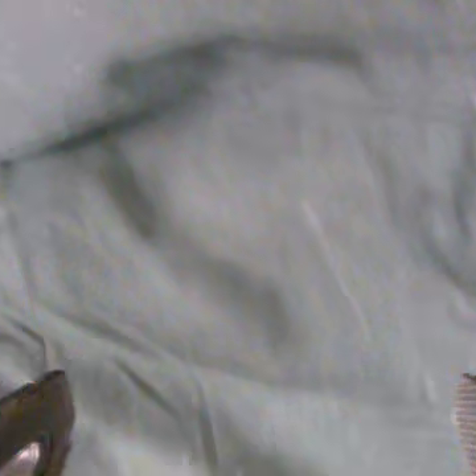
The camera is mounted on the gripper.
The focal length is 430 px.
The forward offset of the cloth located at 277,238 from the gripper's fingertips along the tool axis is 10.4cm.
